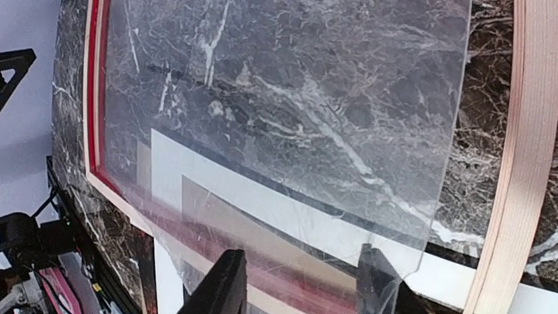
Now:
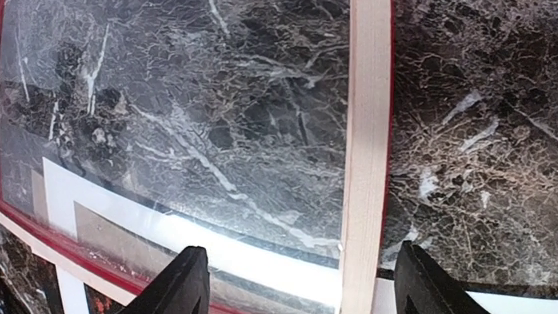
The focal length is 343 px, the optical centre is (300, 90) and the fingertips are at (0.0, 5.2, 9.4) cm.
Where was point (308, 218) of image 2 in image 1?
[450, 210]
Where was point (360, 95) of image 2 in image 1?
[530, 73]
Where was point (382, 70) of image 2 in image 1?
[554, 45]
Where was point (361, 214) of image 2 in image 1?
[517, 210]
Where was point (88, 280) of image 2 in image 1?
[188, 257]
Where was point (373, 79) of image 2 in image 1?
[545, 55]
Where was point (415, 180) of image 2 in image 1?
out of view
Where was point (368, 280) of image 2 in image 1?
[511, 285]
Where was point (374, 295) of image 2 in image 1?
[512, 302]
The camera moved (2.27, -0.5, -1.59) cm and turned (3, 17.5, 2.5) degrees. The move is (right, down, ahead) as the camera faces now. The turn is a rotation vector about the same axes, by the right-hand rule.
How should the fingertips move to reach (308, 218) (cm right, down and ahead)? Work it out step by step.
Same point in image 1: (450, 210)
Lens distortion: too large to triangulate
Depth ≈ 17.4 cm
Right of the camera ≈ 0.4 cm
Down from the camera ≈ 6.8 cm
Offset = (right, down, depth) − fingertips = (0.4, 6.8, 17.4) − (0.0, 5.2, 9.4) = (0.4, 1.6, 8.0) cm
Is that point where the fingertips would close? no
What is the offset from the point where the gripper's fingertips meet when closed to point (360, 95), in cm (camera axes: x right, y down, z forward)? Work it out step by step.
Same point in image 1: (530, 73)
Lens distortion: too large to triangulate
Depth ≈ 14.2 cm
Right of the camera = (x − centre x) × depth / focal length = (360 − 300) × 14.2 / 343 = 2.5 cm
Down from the camera = (y − centre y) × depth / focal length = (95 − 90) × 14.2 / 343 = 0.2 cm
Offset = (right, down, depth) − fingertips = (2.5, 0.2, 14.2) − (0.0, 5.2, 9.4) = (2.5, -5.0, 4.8) cm
Is that point where the fingertips would close? no
